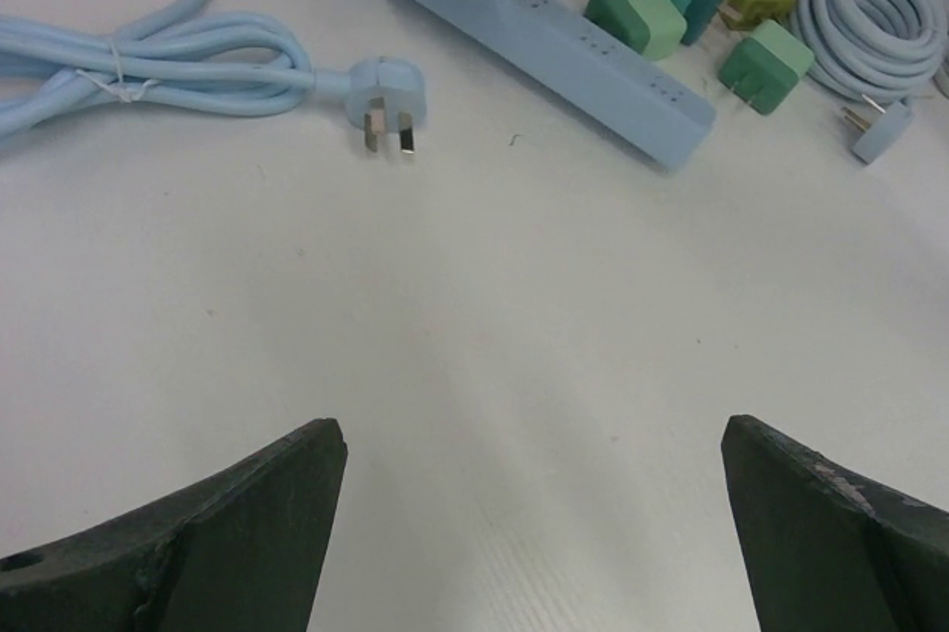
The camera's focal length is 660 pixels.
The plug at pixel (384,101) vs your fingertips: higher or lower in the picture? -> higher
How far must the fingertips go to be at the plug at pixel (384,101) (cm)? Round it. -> 20 cm
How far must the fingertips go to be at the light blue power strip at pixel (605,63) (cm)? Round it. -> 25 cm
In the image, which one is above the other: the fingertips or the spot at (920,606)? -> the fingertips
